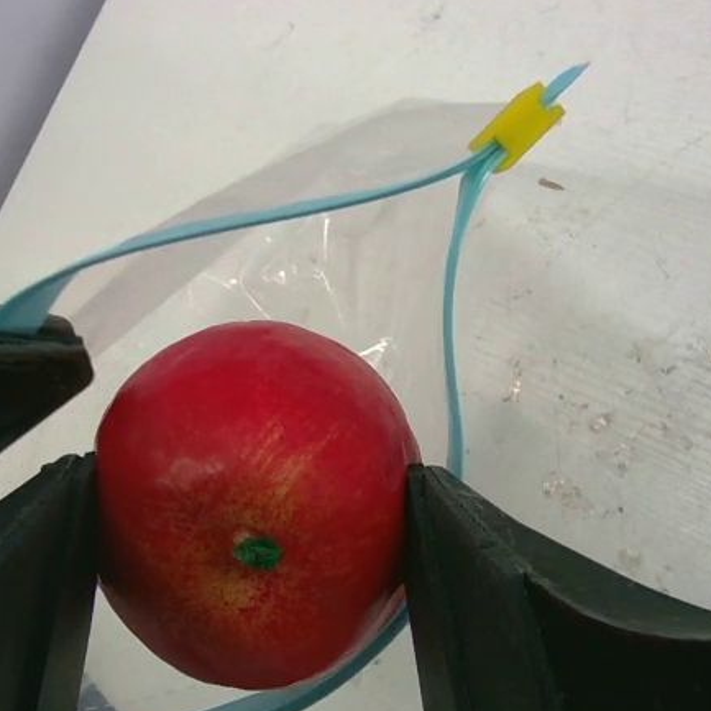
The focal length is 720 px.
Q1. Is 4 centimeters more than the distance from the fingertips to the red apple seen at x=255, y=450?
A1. yes

